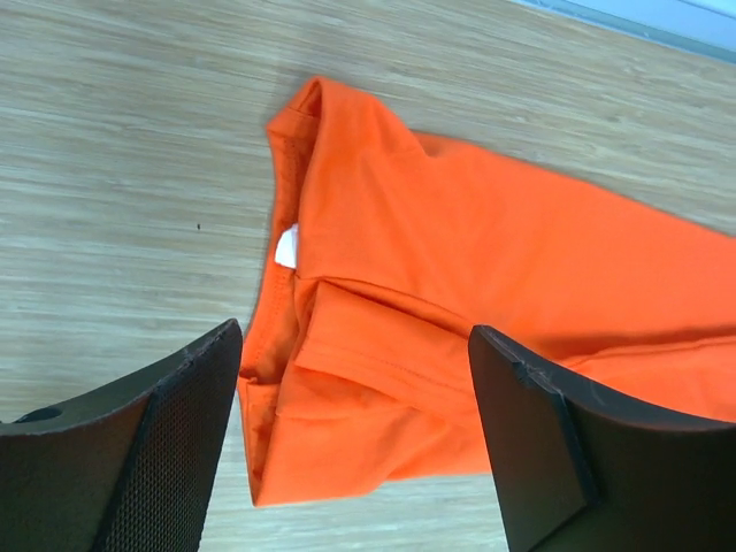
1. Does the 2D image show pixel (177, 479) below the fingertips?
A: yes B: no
A
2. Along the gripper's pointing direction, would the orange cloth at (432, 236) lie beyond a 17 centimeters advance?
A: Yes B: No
B
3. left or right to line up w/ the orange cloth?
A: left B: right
B
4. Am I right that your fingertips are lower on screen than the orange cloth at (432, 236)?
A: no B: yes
B
